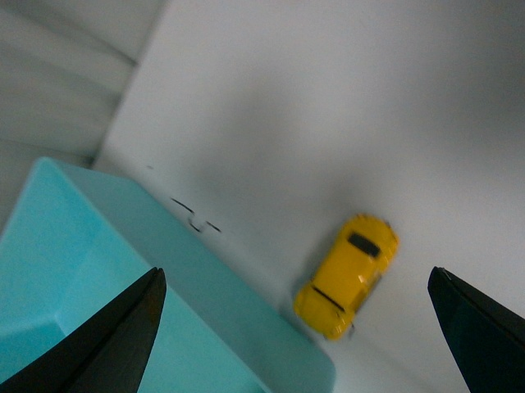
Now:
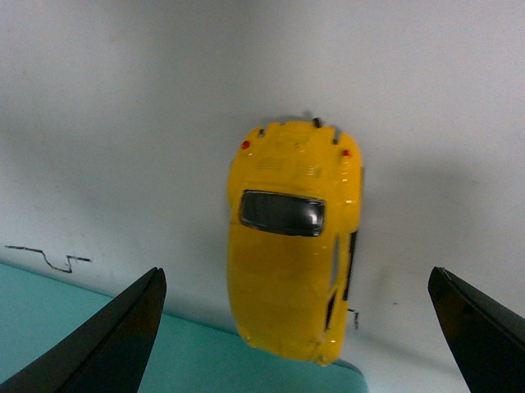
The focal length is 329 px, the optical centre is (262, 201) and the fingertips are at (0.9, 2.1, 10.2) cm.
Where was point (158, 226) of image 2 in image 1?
[279, 233]
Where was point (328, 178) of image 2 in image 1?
[384, 245]
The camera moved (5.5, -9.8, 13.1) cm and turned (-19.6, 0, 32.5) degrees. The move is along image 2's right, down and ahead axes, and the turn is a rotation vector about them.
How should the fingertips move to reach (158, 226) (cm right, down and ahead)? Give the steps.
In image 1: (279, 233)
Lens distortion: small
Without the rotation = (279, 233) rotated by (19.6, 0, -32.5) degrees = (262, 110)
Disparity in y = 110 - 226 = -116 px
Pixels from centre = 110 - 201 = -91 px
Depth = (focal length × move down - pixels from centre × move ahead) / disparity = (329 × (-9.8) - (-91) × 13.1) / (-116) = (-3224.2 - (-1192.1)) / (-116) = -2032.1 / (-116) = 17.5 cm
Right of the camera = (x - centre x) × depth / focal length = (158 - 262) × 17.5 / 329 = -5.5 cm
Down from the camera = (y - centre y) × depth / focal length = (226 - 201) × 17.5 / 329 = 1.3 cm
Offset = (right, down, depth) - fingertips = (-5.5, 1.3, 17.5) - (0.9, 2.1, 10.2) = (-6.4, -0.8, 7.3) cm
Between the fingers? no
